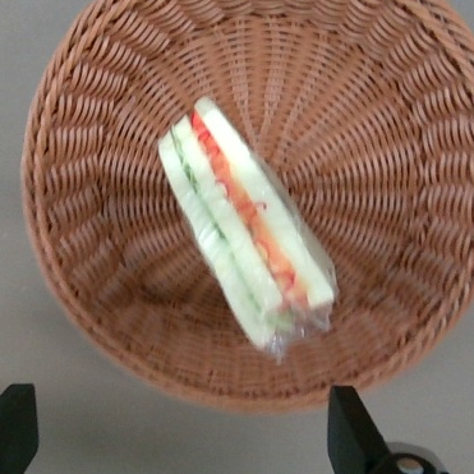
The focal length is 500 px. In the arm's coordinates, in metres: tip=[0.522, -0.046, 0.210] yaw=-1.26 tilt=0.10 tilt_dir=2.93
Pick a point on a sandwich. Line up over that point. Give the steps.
Sandwich: at (245, 234)
Where the gripper would land: (219, 235)
Error right in the picture: about 0.019 m
Error up in the picture: about 0.027 m
Picture right, in the arm's axes = (cos(yaw), sin(yaw)) = (cos(-1.26), sin(-1.26)) = (0.306, -0.952)
Picture up, in the arm's axes = (-sin(yaw), cos(yaw)) = (0.952, 0.306)
Move = error right * picture right + error up * picture up = 0.019 * (0.306, -0.952) + 0.027 * (0.952, 0.306) = (0.032, -0.010) m
New position = tip + move = (0.522, -0.046) + (0.032, -0.010) = (0.554, -0.056) m
Length of the move = sqrt(0.032^2 + (-0.010)^2) = 0.034 m
Already lined up (within 0.02 m)? 0.034 >= 0.02, so no
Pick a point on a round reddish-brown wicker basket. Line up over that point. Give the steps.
Round reddish-brown wicker basket: at (93, 74)
Where the gripper would land: (219, 235)
Error right in the picture: about -0.072 m
Error up in the picture: about 0.110 m
Picture right, in the arm's axes = (cos(yaw), sin(yaw)) = (cos(-1.26), sin(-1.26)) = (0.306, -0.952)
Picture up, in the arm's axes = (-sin(yaw), cos(yaw)) = (0.952, 0.306)
Move = error right * picture right + error up * picture up = -0.072 * (0.306, -0.952) + 0.110 * (0.952, 0.306) = (0.083, 0.102) m
New position = tip + move = (0.522, -0.046) + (0.083, 0.102) = (0.605, 0.056) m
Length of the move = sqrt(0.083^2 + 0.102^2) = 0.132 m
Already lined up (within 0.02 m)? 0.132 >= 0.02, so no
